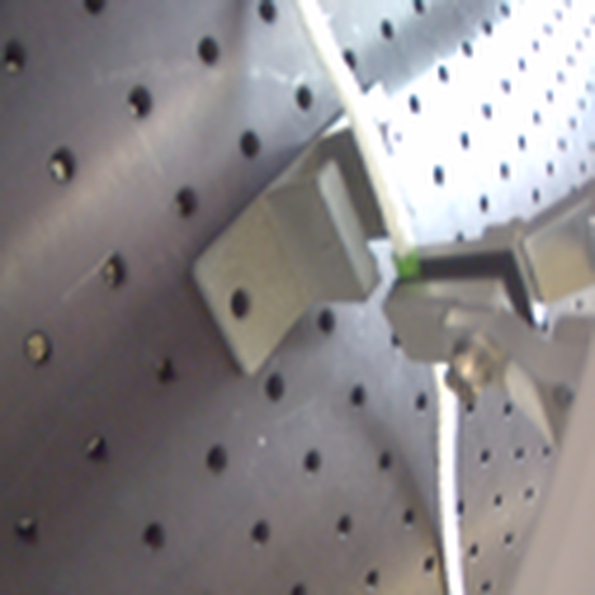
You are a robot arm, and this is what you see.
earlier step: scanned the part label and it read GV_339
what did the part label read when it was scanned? GV_339
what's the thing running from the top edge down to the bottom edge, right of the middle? it's a thin white cable.
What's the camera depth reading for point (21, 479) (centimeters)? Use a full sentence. The z-distance from the camera to point (21, 479) is 11.0 cm.
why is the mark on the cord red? it isn't red, the mark is green.
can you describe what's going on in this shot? a metal surface full of small round holes fills most of the view, with a bent metal bracket sitting on it near the middle. a white cable runs from the top down to the bottom, passing by some metal gripper-like parts on the right. the picture is a bit blurry and the upper right is brightly lit.
